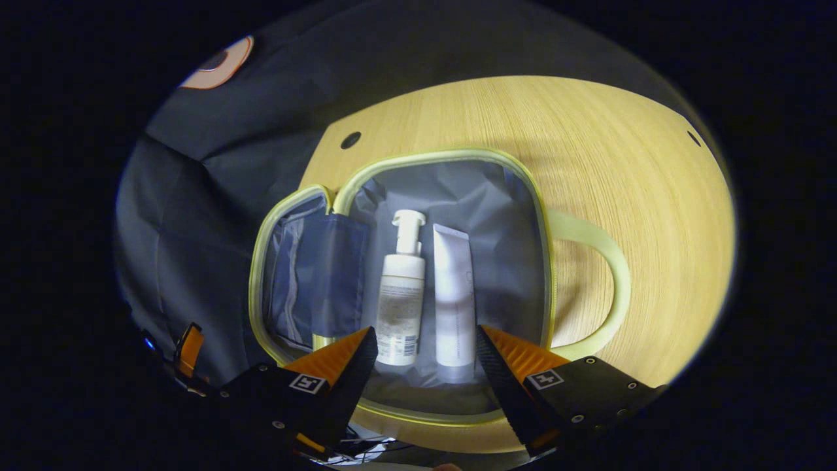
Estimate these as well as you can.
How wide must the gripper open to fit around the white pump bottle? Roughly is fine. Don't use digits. Four centimetres.
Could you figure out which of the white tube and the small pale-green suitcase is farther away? The white tube.
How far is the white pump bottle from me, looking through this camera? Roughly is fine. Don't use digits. Twenty centimetres.
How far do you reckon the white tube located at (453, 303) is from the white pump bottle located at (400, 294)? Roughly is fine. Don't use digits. Five centimetres.
